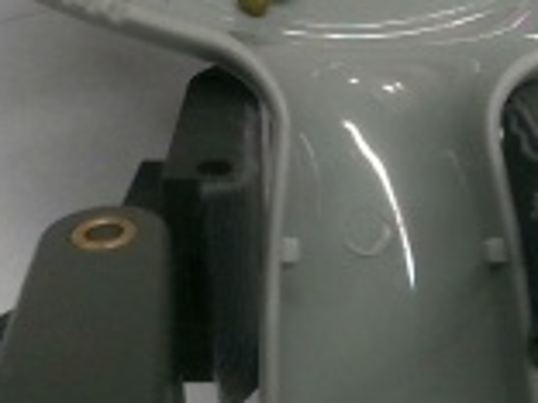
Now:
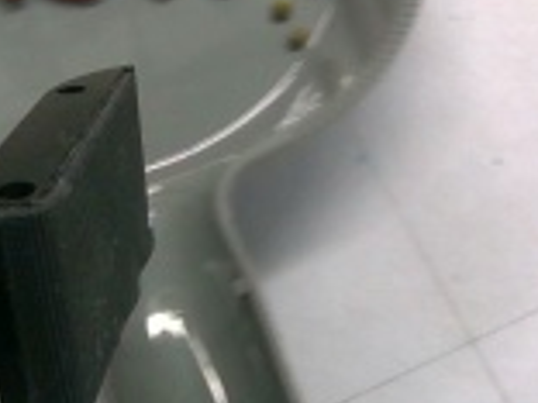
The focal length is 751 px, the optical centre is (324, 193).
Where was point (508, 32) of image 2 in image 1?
out of view
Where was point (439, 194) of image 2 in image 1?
hidden
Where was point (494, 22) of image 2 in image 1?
out of view
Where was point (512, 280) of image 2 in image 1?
hidden
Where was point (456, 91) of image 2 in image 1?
hidden
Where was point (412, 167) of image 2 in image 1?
hidden
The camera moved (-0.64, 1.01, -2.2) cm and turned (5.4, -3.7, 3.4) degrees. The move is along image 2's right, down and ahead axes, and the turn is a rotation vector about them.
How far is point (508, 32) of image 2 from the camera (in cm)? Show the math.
Same point in image 1: out of view, so can't triangulate
Estimated depth ~ 20.3 cm
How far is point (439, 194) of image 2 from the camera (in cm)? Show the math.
Same point in image 1: hidden, so can't triangulate
Estimated depth ~ 17.7 cm
